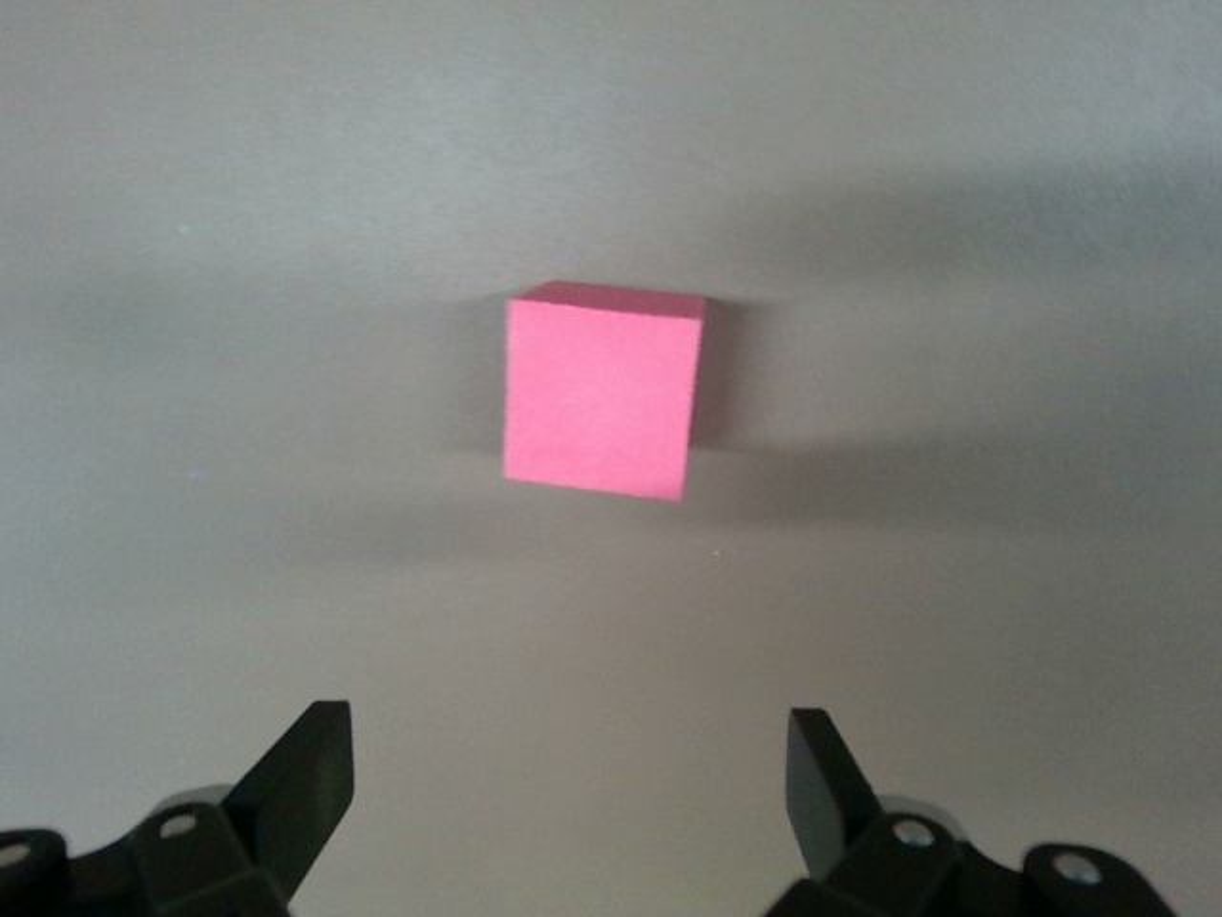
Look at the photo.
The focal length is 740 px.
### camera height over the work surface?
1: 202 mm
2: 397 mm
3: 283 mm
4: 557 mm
3

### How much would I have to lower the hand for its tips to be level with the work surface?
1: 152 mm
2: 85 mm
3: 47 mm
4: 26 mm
1

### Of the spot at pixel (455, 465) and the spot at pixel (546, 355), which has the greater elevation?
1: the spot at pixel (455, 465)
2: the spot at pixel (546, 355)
2

